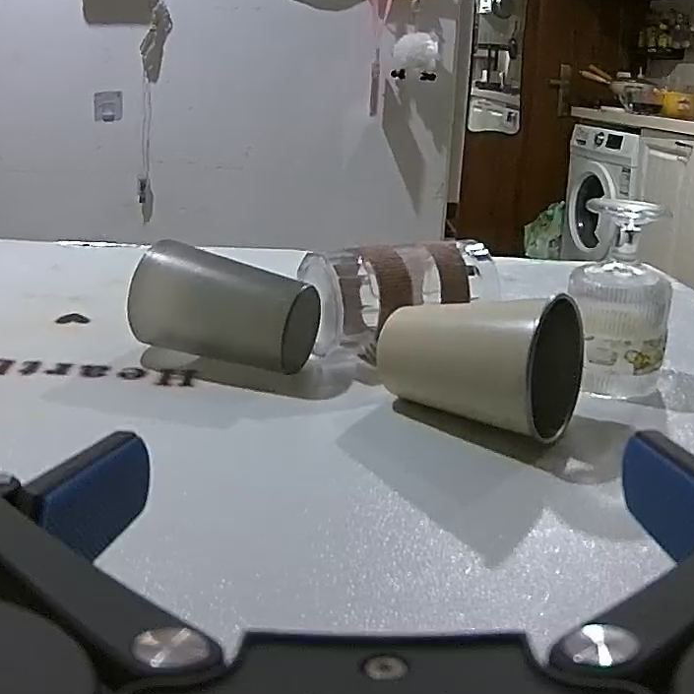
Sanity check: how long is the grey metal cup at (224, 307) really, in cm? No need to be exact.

It comes to about 13 centimeters.

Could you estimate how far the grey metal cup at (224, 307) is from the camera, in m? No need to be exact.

The depth is 0.44 meters.

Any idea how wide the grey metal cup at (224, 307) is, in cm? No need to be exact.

I'd say 7 centimeters.

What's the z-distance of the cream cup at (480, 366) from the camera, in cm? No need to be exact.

The camera is 37 centimeters from the cream cup at (480, 366).

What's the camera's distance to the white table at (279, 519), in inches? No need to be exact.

Roughly 12 inches.

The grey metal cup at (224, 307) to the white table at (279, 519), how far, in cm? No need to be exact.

roughly 18 centimeters

